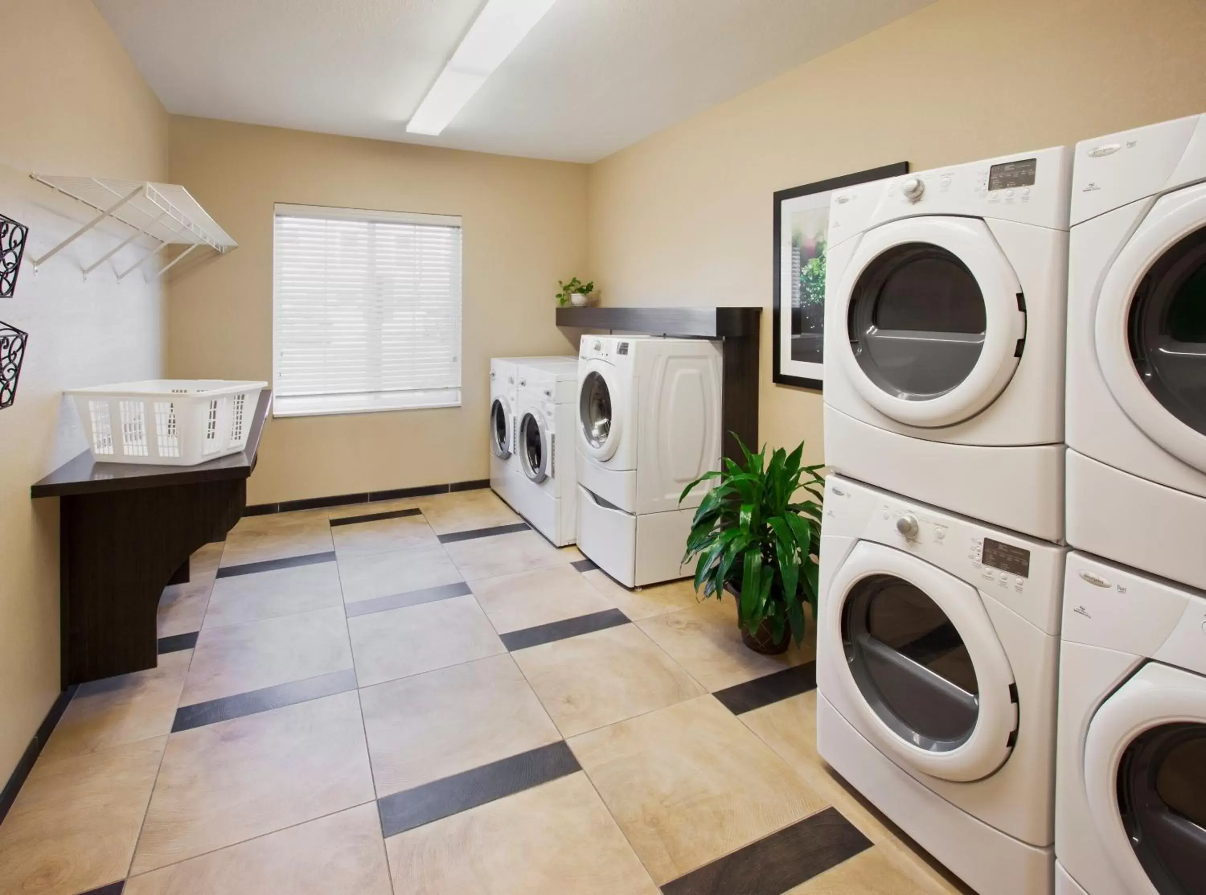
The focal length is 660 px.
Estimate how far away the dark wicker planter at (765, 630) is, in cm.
265.0
